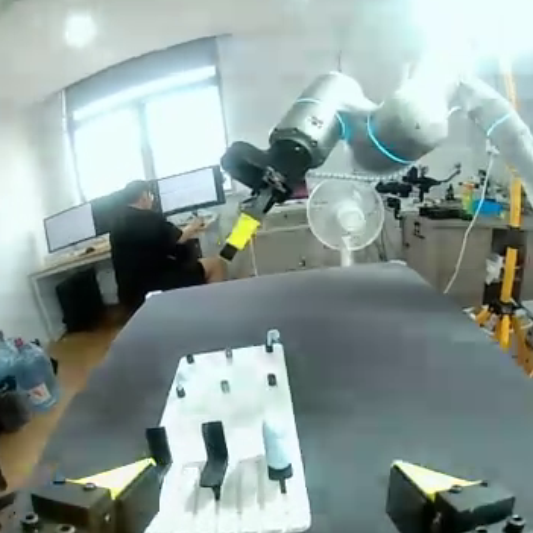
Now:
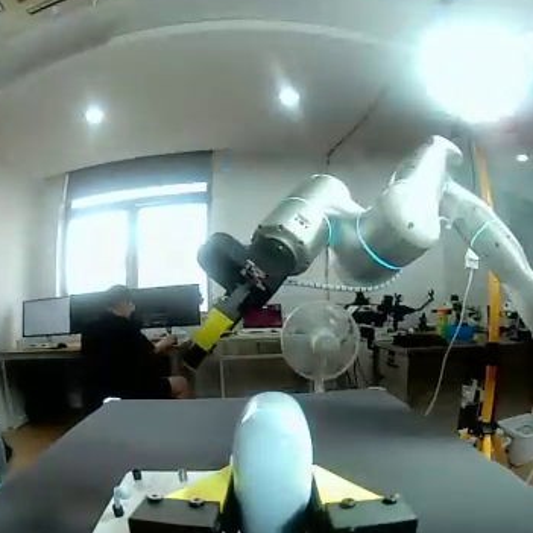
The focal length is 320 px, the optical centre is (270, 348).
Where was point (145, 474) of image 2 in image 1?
[197, 357]
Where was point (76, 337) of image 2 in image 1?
[103, 238]
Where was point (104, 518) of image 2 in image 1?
[169, 401]
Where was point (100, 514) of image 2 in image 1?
[166, 397]
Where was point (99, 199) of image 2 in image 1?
[102, 104]
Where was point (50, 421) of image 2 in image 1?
[90, 325]
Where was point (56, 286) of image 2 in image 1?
[74, 194]
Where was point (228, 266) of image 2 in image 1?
[250, 170]
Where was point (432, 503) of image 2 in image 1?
[436, 376]
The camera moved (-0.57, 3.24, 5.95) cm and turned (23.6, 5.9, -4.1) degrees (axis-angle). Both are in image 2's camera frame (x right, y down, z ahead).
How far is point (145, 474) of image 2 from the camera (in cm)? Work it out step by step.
Same point in image 1: (197, 357)
Lens distortion: too large to triangulate
Depth: about 36.5 cm
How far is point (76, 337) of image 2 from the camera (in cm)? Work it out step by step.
Same point in image 1: (103, 238)
Lens distortion: too large to triangulate
Depth: about 239.1 cm
